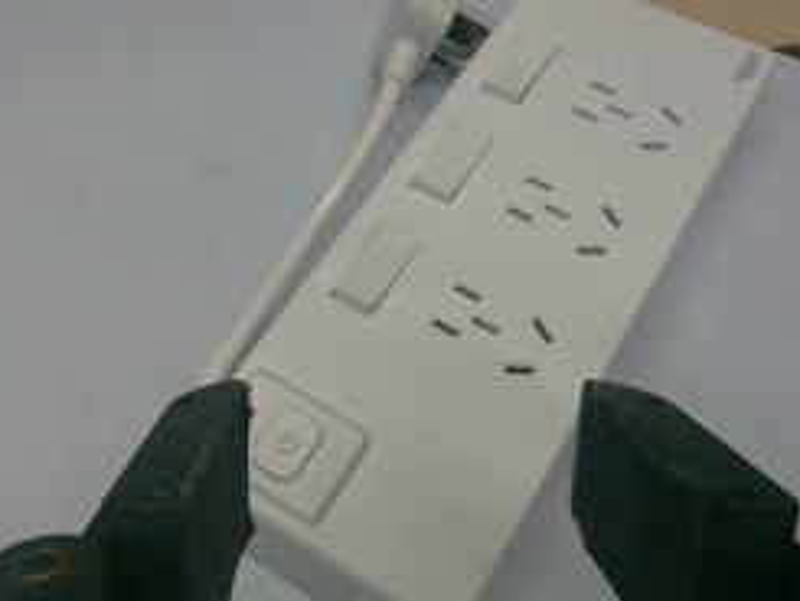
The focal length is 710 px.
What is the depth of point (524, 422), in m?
0.184
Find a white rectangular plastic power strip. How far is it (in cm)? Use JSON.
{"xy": [422, 357], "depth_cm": 19.2}
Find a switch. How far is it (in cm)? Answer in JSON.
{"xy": [386, 253], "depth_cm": 20.3}
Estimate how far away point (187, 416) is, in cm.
9.2
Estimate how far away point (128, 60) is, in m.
0.271
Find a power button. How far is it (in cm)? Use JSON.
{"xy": [288, 442], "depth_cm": 18.2}
